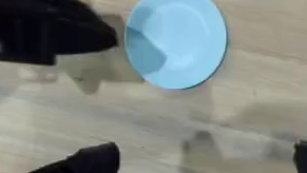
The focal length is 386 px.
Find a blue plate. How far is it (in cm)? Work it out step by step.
Pixel: (175, 36)
Endpoints: (123, 37), (227, 37)
Size in the image = 227 - 123 = 104 px
True size ≈ 11.6 cm
Depth = focal length × true size / size in the image = 386 × 11.6 / 104 = 43.1 cm
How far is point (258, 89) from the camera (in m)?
0.436
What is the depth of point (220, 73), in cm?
43.7
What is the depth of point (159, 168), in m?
0.446
